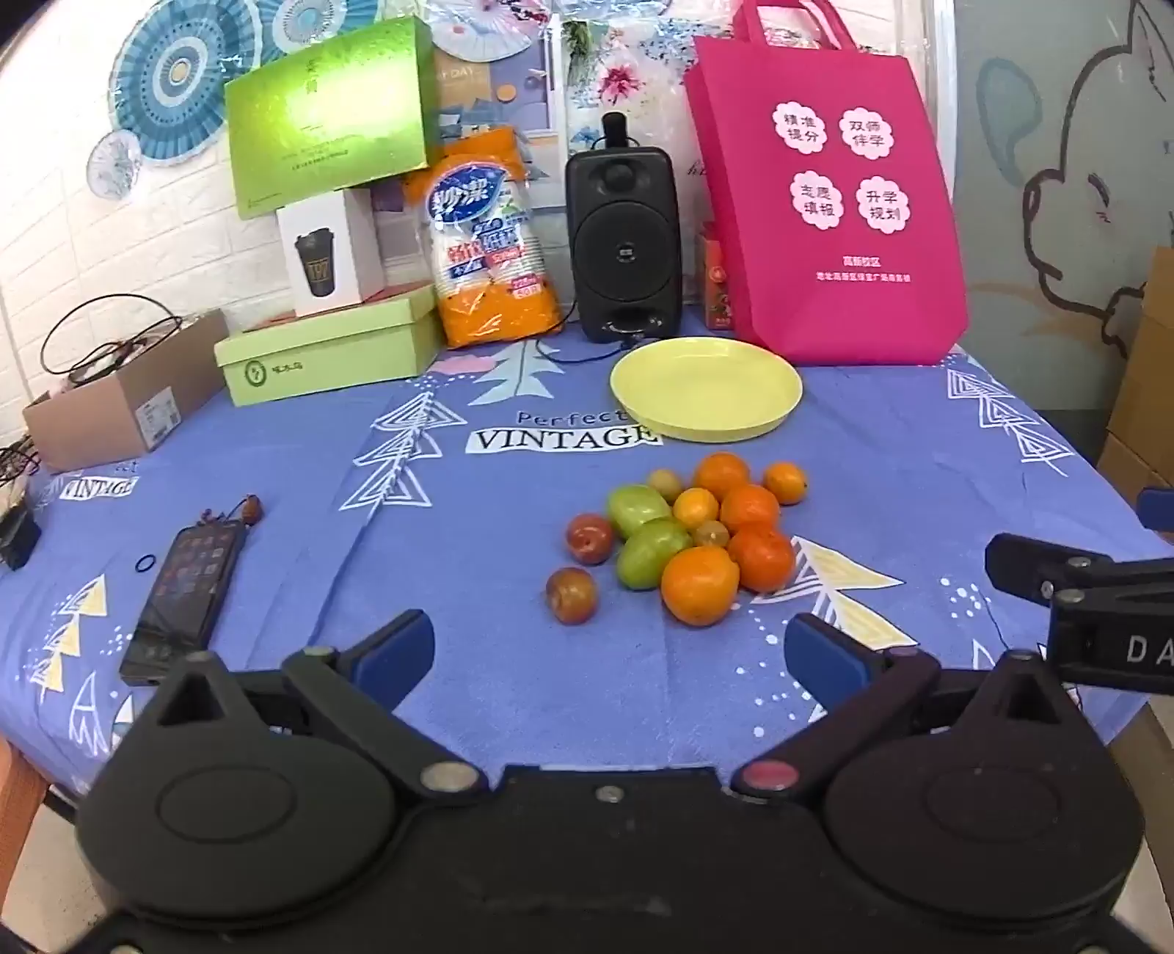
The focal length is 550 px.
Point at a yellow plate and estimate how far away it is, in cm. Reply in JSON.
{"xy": [690, 389], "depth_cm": 54.0}
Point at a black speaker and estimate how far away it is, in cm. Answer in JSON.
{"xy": [621, 190], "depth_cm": 55.6}
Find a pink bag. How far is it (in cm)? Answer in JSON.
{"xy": [833, 216], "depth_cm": 53.4}
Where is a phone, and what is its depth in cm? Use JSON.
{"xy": [185, 601], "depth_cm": 31.1}
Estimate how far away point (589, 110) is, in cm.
59.1
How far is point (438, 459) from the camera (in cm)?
46.6
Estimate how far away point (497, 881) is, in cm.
4.2
